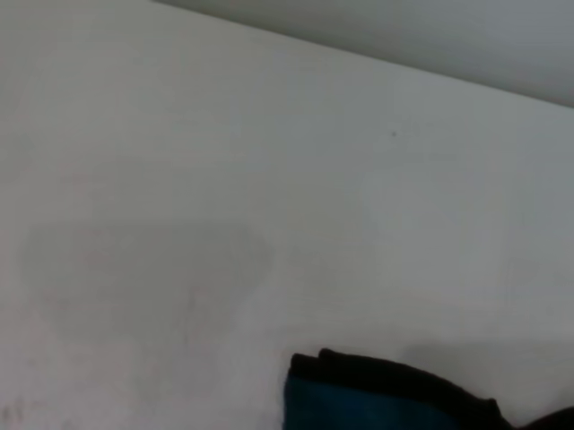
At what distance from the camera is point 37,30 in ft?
1.147

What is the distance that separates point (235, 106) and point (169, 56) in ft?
0.190

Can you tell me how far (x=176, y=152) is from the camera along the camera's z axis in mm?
322

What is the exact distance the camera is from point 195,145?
32.6 cm

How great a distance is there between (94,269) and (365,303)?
0.463ft

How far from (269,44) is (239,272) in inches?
6.72

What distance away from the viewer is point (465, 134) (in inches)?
13.94

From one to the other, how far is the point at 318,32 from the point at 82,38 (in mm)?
156

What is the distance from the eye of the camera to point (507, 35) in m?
0.352

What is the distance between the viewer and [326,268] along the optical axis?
0.965 feet

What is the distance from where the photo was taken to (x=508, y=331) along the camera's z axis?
11.53 inches

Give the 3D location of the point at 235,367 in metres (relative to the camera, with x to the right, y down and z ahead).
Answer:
(-0.028, 0.073, 0.262)

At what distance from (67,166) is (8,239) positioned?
0.171 feet

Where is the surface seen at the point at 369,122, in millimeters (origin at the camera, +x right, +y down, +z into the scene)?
(49, -61, 350)

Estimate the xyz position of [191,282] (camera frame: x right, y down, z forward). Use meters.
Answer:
(-0.053, 0.034, 0.281)

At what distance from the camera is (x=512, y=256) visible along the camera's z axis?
1.024 ft

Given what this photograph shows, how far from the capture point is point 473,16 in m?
0.345

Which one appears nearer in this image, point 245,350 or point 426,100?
point 245,350

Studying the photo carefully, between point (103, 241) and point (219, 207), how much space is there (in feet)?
0.208

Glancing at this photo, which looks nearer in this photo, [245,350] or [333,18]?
[245,350]
